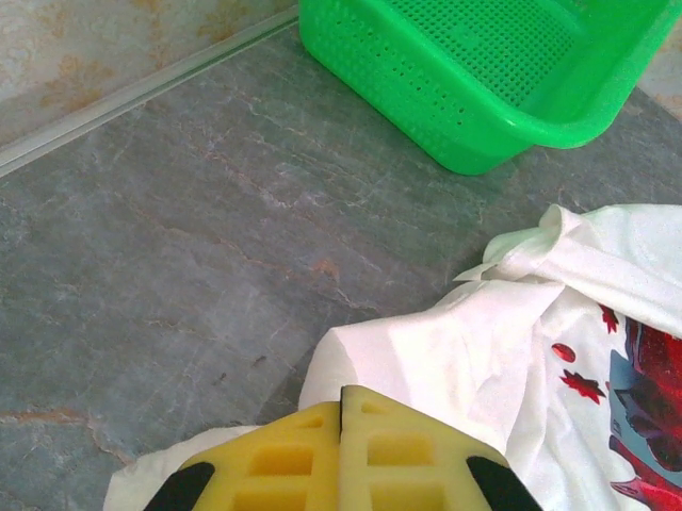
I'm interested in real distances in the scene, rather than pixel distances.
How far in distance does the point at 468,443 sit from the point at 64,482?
0.691 feet

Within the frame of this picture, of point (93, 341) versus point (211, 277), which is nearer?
point (93, 341)

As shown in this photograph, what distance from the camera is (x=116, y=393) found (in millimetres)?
216

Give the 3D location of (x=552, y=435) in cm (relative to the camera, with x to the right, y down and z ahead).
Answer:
(13.2, 10.9, 25.3)

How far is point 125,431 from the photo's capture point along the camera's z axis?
0.21 meters

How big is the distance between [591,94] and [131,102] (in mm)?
315

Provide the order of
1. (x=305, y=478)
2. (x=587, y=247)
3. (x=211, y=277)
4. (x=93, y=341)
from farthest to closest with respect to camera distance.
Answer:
(x=587, y=247), (x=211, y=277), (x=93, y=341), (x=305, y=478)

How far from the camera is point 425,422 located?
7.6 cm

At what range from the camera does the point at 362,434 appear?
0.235ft

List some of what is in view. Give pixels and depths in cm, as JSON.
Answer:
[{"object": "white fabric", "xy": [448, 351], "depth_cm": 21.8}]

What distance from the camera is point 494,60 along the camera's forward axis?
1.320 ft

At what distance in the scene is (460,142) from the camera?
0.29 metres

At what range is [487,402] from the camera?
0.23m

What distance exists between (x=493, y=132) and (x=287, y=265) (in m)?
0.15

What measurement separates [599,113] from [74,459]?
35.0cm

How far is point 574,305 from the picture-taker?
290mm

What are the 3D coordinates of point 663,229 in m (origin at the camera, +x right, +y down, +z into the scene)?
(0.264, -0.022, 0.334)

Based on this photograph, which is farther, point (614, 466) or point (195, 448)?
point (614, 466)
